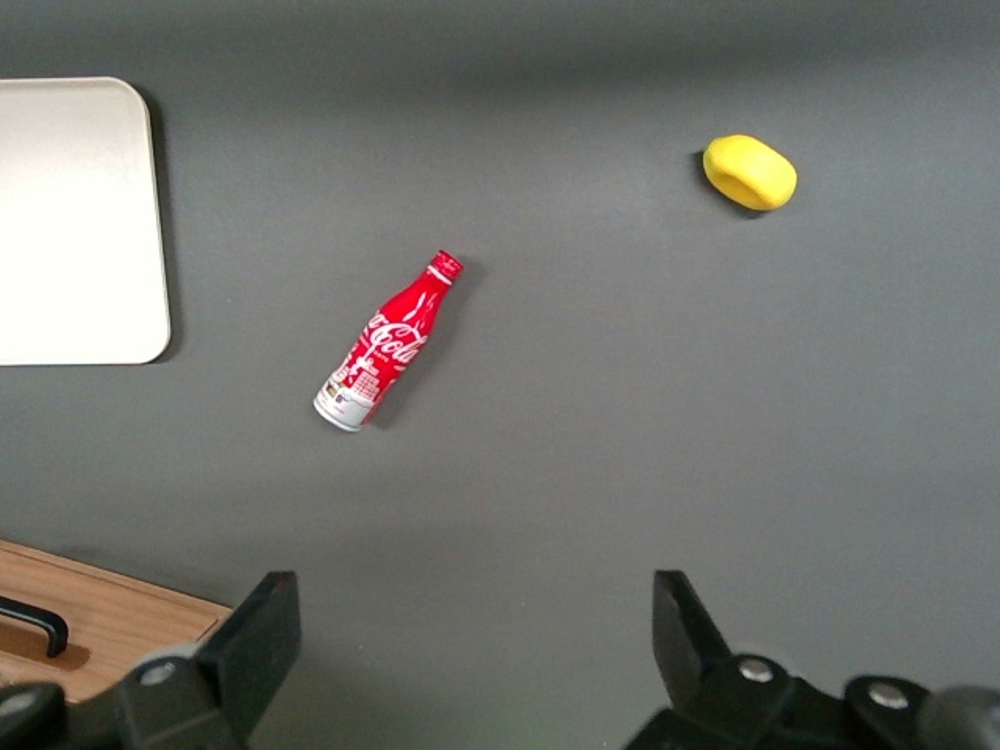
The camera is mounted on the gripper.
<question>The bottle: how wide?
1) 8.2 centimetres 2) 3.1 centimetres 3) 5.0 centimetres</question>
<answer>3</answer>
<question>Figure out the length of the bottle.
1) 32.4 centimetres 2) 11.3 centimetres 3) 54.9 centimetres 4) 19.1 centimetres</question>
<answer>4</answer>
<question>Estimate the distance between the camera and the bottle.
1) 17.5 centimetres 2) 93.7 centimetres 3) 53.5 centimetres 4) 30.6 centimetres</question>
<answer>3</answer>
